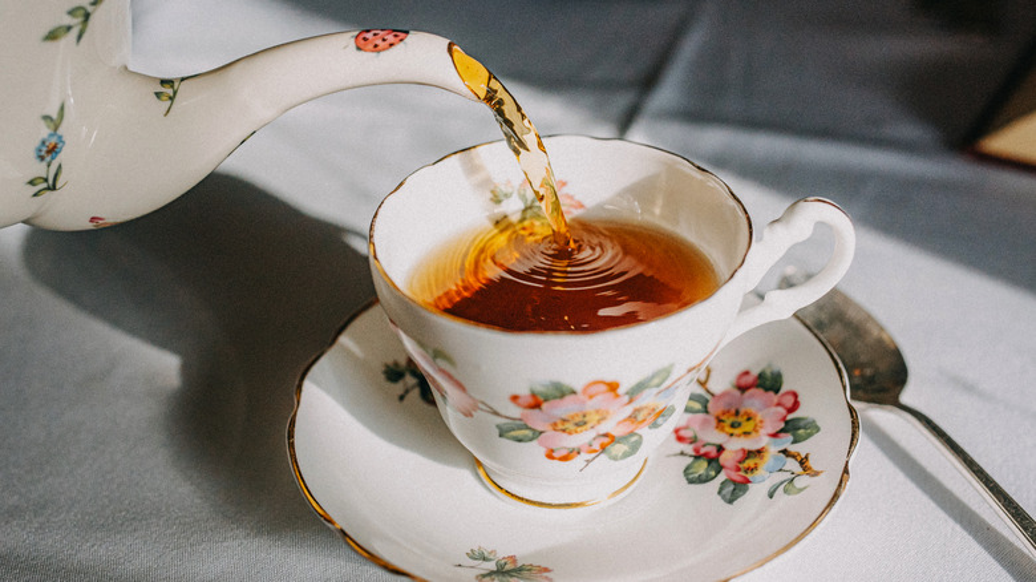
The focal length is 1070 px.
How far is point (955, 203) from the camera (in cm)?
37.5
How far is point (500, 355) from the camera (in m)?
0.222
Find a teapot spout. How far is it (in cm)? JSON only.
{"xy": [223, 118], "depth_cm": 25.2}
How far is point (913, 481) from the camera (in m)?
0.269
